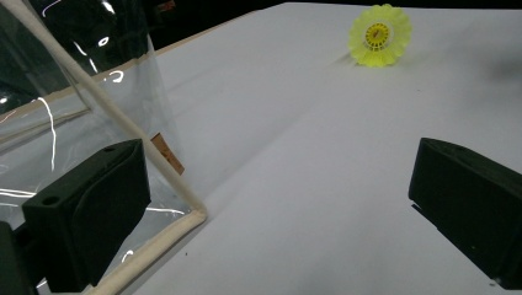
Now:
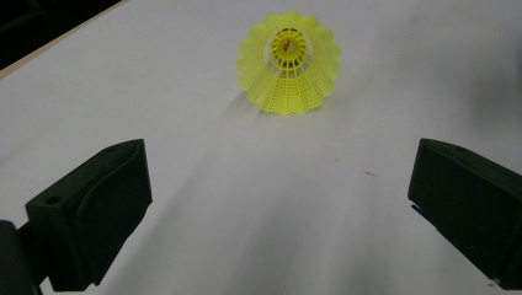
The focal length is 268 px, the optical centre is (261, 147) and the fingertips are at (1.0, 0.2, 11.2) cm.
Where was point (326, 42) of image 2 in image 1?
[403, 24]
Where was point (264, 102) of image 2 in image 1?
[358, 58]
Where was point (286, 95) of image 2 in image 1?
[372, 58]
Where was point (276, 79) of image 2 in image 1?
[366, 50]
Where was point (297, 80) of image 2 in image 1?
[380, 52]
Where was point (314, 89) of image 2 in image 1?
[391, 55]
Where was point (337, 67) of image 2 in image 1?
[408, 39]
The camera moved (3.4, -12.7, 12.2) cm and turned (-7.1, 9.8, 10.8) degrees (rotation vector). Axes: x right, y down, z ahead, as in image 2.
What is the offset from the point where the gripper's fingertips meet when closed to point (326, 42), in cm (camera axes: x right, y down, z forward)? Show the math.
Match in image 1: (403, 24)
Lens distortion: small
Corrected for the turn = (403, 24) rotated by (7.1, -9.8, -10.8) degrees = (329, -30)
Shift in y = -30 − 42 = -72 px
Pixels from centre = -30 − 147 = -177 px
Depth = (focal length × move down − pixels from centre × move ahead) ÷ shift = (268 × (-12.7) − (-177) × 12.2) ÷ (-72) = (-3403.6 − (-2159.4)) ÷ (-72) = -1244.2 ÷ (-72) = 17.3 cm
Right of the camera = (x − centre x) × depth ÷ focal length = (326 − 261) × 17.3 ÷ 268 = 4.2 cm
Down from the camera = (y − centre y) × depth ÷ focal length = (42 − 147) × 17.3 ÷ 268 = -6.8 cm
Offset = (right, down, depth) − fingertips = (4.2, -6.8, 17.3) − (1.0, 0.2, 11.2) = (3.2, -7.0, 6.1) cm
If I closed now, would that point be between the fingertips? no
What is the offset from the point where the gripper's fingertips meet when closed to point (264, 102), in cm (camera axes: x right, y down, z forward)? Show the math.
Match in image 1: (358, 58)
Lens distortion: small
Corrected for the turn = (358, 58) rotated by (7.1, -9.8, -10.8) degrees = (291, 11)
Shift in y = 11 − 102 = -91 px
Pixels from centre = 11 − 147 = -136 px
Depth = (focal length × move down − pixels from centre × move ahead) ÷ shift = (268 × (-12.7) − (-136) × 12.2) ÷ (-91) = (-3403.6 − (-1659.2)) ÷ (-91) = -1744.4 ÷ (-91) = 19.2 cm
Right of the camera = (x − centre x) × depth ÷ focal length = (264 − 261) × 19.2 ÷ 268 = 0.2 cm
Down from the camera = (y − centre y) × depth ÷ focal length = (102 − 147) × 19.2 ÷ 268 = -3.2 cm
Offset = (right, down, depth) − fingertips = (0.2, -3.2, 19.2) − (1.0, 0.2, 11.2) = (-0.8, -3.4, 8.0) cm
If I closed now, would that point be between the fingertips? no
